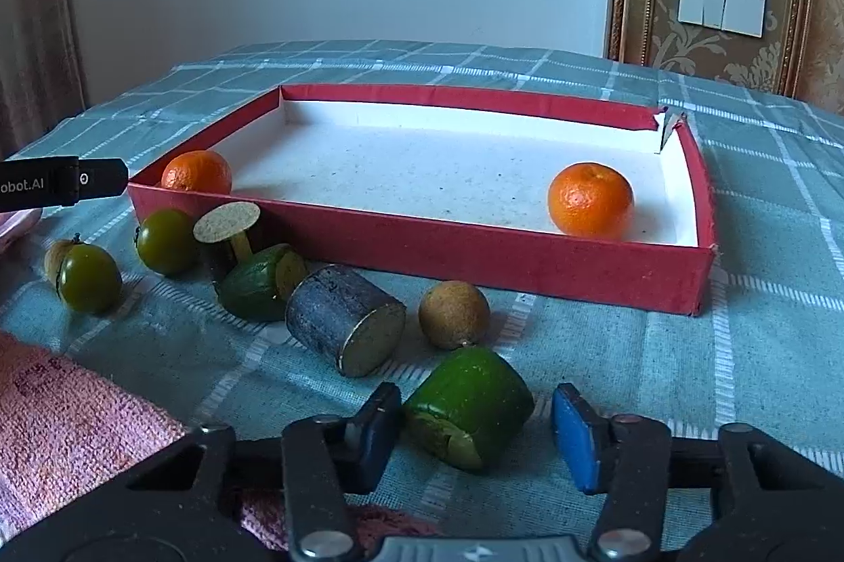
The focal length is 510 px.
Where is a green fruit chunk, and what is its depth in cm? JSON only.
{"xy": [472, 404], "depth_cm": 14.1}
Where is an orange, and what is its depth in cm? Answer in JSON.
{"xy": [588, 193], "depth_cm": 24.0}
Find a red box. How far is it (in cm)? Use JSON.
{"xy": [370, 157], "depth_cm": 33.9}
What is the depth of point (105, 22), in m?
0.853
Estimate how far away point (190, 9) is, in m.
0.864
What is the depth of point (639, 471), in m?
0.074
